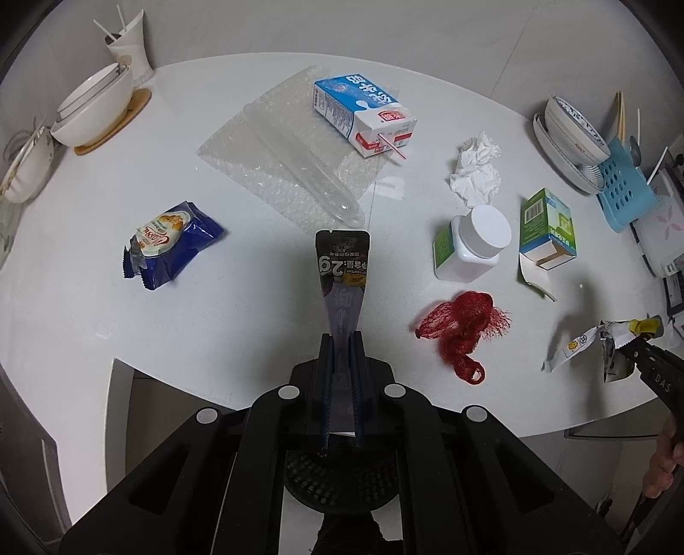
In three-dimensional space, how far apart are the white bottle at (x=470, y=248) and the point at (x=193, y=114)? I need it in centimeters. ~37.8 centimeters
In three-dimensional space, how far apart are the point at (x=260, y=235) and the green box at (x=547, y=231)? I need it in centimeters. ~27.0 centimeters
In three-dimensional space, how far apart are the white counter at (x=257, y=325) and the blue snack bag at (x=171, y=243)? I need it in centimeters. ~9.3 centimeters
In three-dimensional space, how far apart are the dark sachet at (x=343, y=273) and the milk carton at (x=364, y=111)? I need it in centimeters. ~18.9 centimeters
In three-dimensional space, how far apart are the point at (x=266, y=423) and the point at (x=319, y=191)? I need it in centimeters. ~20.9 centimeters
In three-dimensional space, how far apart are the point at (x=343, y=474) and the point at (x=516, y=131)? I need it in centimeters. ~85.8 centimeters
